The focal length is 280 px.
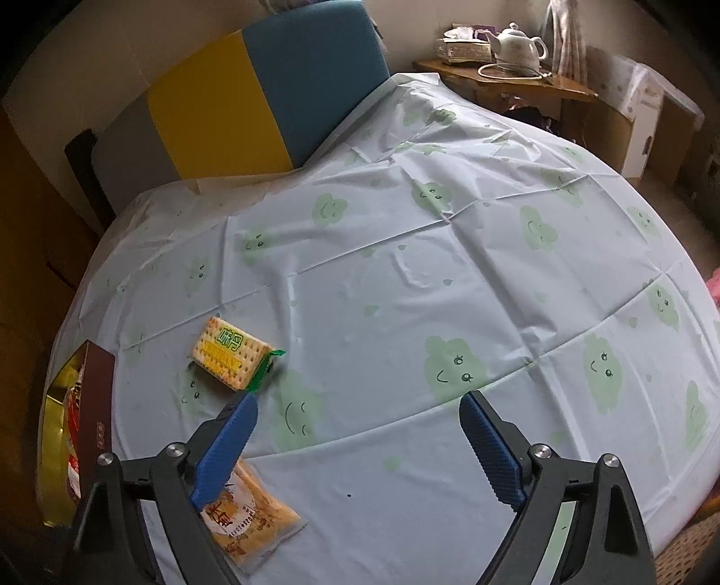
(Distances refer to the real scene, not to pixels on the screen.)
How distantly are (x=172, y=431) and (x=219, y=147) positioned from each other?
82.1 centimetres

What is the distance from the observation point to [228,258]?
1.037 feet

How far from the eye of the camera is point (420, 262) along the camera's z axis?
24.5 cm

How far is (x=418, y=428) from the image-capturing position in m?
0.175

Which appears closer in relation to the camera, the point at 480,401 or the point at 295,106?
the point at 480,401

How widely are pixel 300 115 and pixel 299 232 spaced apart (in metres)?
0.611

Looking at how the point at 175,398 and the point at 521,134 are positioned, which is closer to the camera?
the point at 175,398

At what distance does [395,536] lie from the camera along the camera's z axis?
137mm

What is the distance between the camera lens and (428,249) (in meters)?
0.250

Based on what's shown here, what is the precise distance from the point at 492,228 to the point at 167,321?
1.281 feet

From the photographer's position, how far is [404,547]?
131 mm

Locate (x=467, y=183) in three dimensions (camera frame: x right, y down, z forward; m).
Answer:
(0.130, -0.155, 0.282)

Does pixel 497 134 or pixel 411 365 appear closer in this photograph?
pixel 411 365

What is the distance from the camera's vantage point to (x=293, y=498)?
0.165 m

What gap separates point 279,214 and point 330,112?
0.569 meters

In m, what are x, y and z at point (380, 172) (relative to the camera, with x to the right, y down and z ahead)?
(0.032, -0.187, 0.328)

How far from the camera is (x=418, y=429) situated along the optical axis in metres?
0.175
